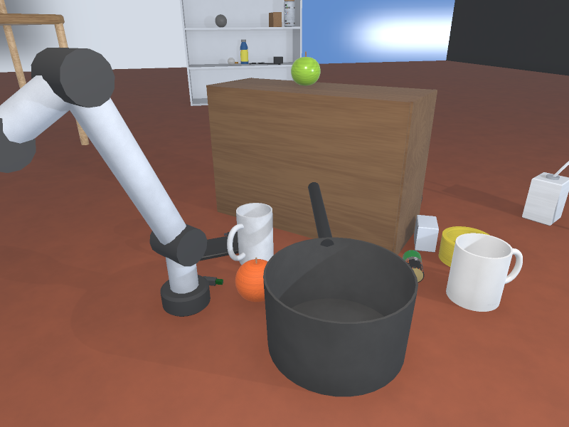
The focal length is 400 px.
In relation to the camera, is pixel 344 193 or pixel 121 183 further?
pixel 344 193

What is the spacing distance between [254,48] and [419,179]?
197.6 cm

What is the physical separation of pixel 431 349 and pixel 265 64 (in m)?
2.167

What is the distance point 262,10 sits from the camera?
2404 mm

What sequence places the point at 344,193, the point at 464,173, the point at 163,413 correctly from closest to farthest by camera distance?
the point at 163,413 < the point at 344,193 < the point at 464,173

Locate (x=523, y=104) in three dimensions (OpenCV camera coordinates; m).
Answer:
(1.359, -0.618, 2.281)

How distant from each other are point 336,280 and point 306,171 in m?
0.253

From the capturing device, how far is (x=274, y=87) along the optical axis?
82.2 centimetres

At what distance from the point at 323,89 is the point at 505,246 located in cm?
43.5

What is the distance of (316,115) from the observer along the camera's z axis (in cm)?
74.7

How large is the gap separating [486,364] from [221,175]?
0.646m

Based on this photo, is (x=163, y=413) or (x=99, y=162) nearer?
(x=163, y=413)

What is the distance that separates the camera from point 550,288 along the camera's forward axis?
68.7cm

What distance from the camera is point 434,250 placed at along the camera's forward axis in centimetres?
79.8

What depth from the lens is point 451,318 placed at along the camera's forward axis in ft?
2.031

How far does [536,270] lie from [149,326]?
68.5 cm

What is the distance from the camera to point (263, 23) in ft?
7.986

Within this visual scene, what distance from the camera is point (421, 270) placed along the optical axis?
0.691 metres

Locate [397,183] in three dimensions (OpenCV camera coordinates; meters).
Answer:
(0.200, -0.052, 0.711)

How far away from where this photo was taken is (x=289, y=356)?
49.5cm

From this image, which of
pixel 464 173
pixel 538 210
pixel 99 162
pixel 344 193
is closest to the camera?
pixel 344 193

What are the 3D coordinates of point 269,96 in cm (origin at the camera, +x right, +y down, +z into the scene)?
(-3.0, -23.0, 78.8)
